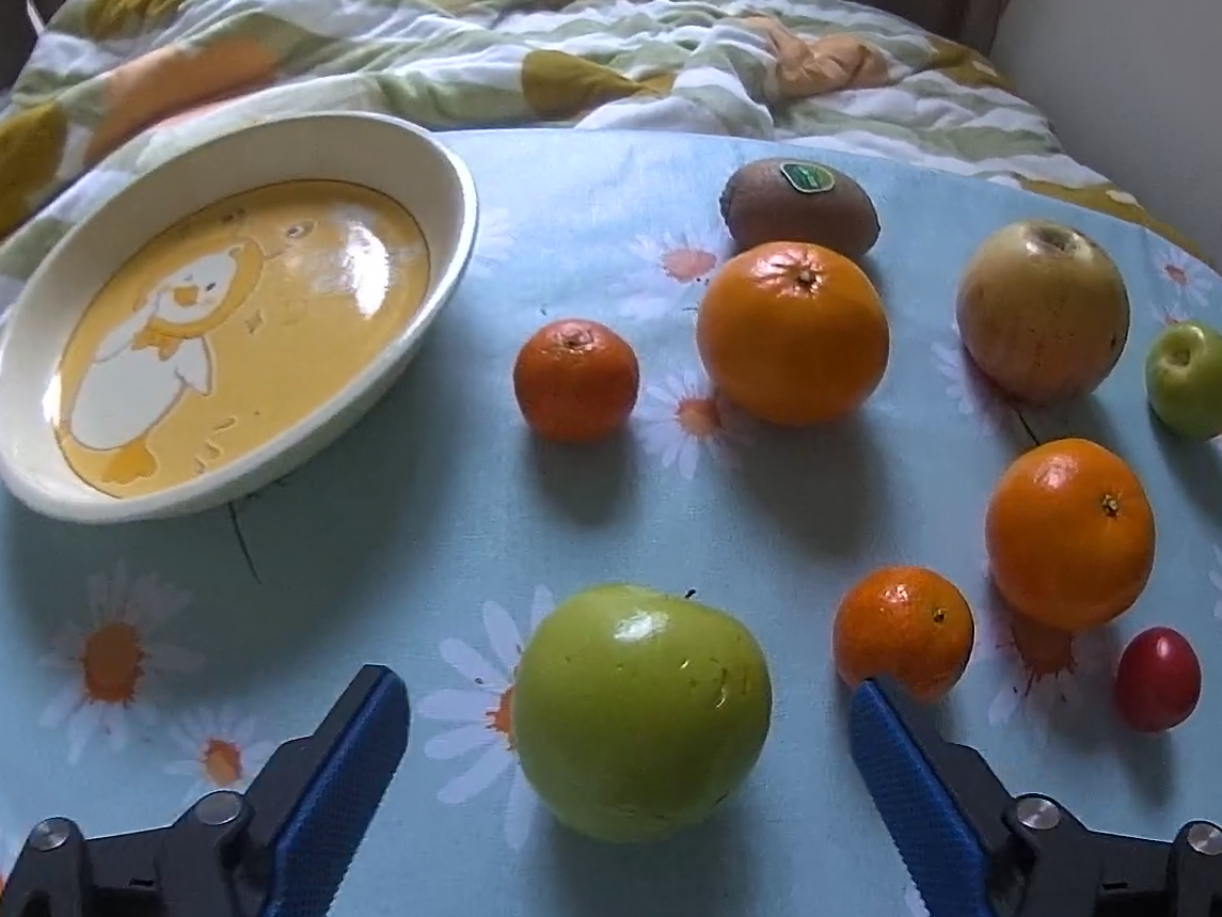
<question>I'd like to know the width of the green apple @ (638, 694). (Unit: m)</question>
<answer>0.049</answer>
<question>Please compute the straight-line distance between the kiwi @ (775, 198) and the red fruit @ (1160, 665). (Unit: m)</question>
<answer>0.207</answer>
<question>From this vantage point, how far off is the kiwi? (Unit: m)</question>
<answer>0.219</answer>
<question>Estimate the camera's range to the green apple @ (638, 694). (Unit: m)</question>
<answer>0.111</answer>
